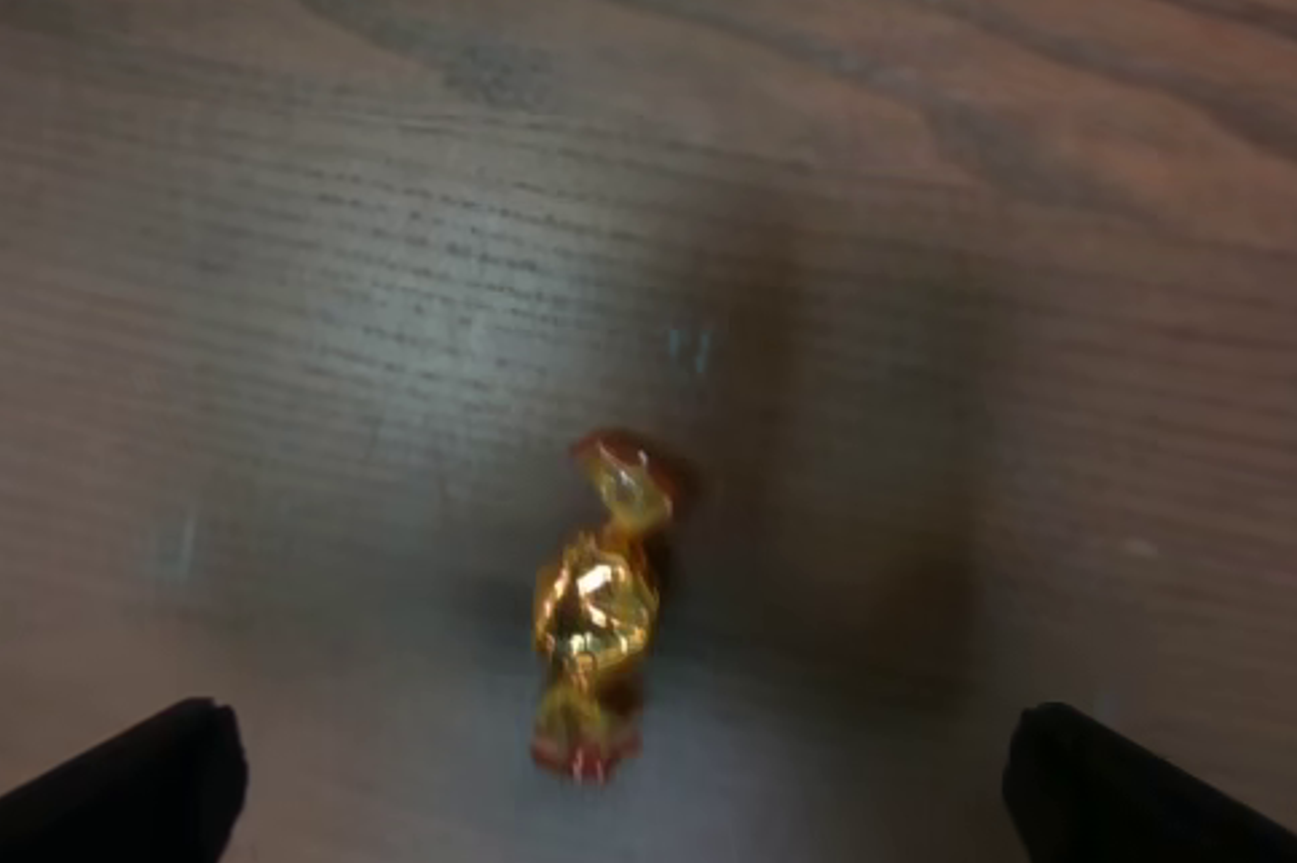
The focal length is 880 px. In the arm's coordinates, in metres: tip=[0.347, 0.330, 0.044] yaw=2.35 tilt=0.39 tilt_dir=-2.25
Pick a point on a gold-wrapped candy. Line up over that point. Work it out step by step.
Gold-wrapped candy: pixel (596, 601)
Where the gripper would land: (655, 593)
Error right in the picture ≈ -0.010 m
Error up in the picture ≈ -0.001 m
Picture right, in the arm's axes = (cos(yaw), sin(yaw)) = (cos(2.35), sin(2.35)) = (-0.703, 0.711)
Picture up, in the arm's axes = (-sin(yaw), cos(yaw)) = (-0.711, -0.703)
Move = error right × picture right + error up × picture up = -0.010 × (-0.703, 0.711) + (-0.001) × (-0.711, -0.703) = (0.008, -0.006) m
Goal = tip + move = (0.347, 0.330) + (0.008, -0.006) = (0.355, 0.324) m
Distance to move = √(0.008² + (-0.006)²) = 0.010 m
Lined up already (within 0.02 m)? 0.010 < 0.02, so yes
